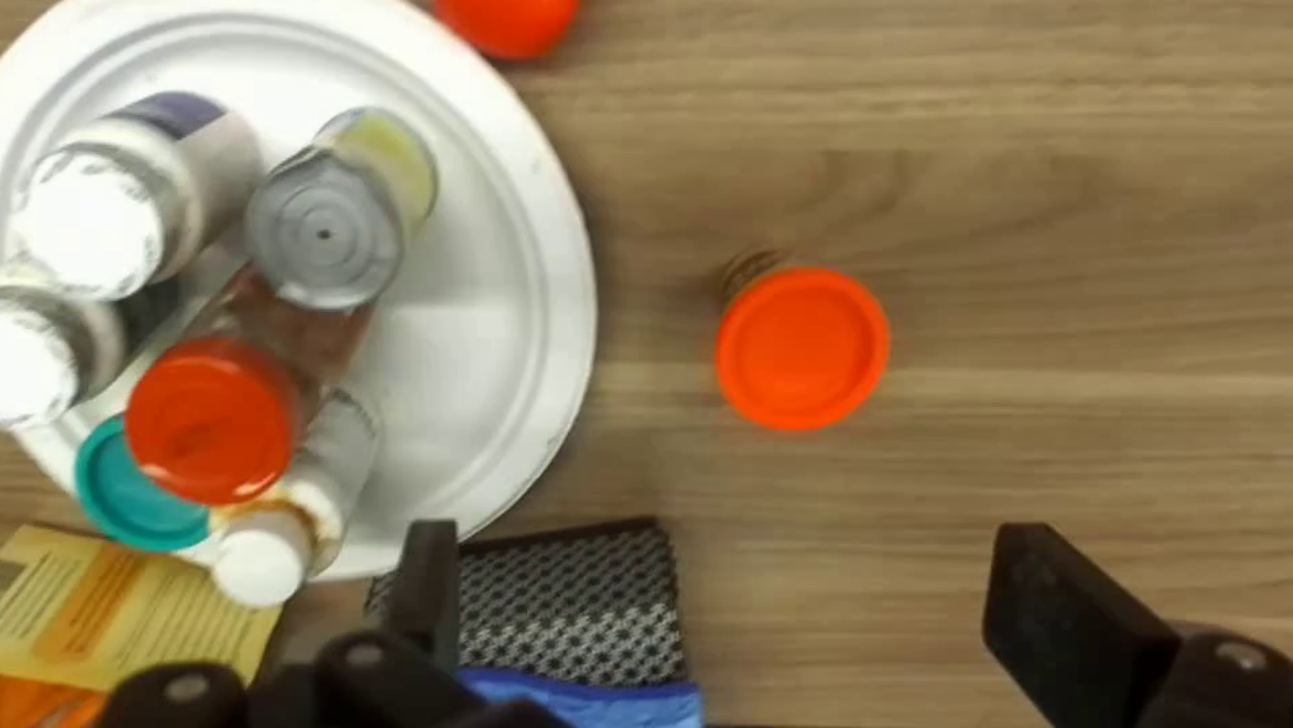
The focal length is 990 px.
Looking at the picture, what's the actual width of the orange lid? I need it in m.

approximately 0.054 metres

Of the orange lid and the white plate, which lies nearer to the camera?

the orange lid

